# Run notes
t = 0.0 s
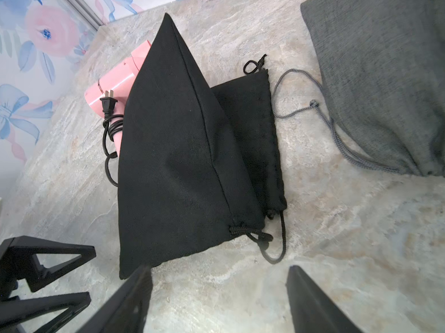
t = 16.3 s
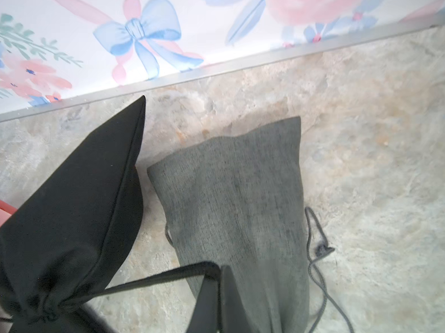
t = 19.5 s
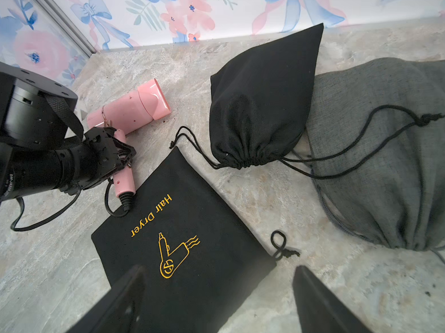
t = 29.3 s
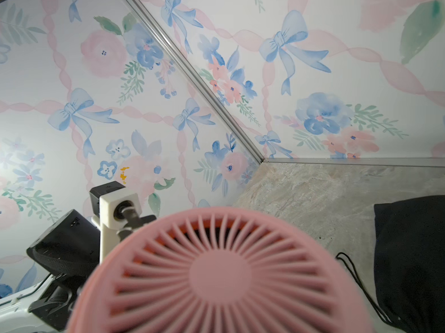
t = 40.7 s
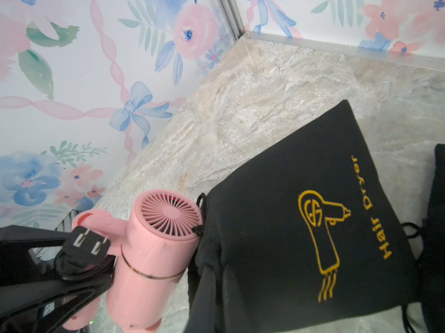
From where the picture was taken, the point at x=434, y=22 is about 268 millimetres away.
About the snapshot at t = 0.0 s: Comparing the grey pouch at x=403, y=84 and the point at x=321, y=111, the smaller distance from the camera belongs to the grey pouch at x=403, y=84.
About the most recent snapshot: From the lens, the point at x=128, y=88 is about 509 millimetres away.
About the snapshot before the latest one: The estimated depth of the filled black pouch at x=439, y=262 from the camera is 259 millimetres.
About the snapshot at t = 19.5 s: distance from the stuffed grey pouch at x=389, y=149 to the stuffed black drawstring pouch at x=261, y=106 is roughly 157 millimetres
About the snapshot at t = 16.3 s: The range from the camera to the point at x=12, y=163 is 374 millimetres.
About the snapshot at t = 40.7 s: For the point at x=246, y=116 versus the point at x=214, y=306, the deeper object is the point at x=246, y=116.
